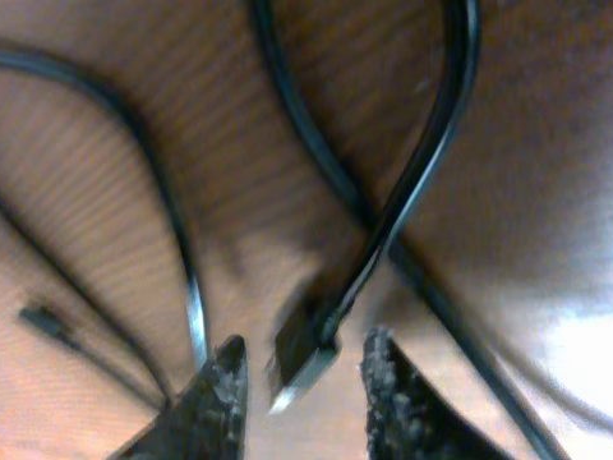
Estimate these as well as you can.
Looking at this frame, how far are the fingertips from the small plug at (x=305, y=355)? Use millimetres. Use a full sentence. The distance separating the small plug at (x=305, y=355) from the fingertips is 6 mm.
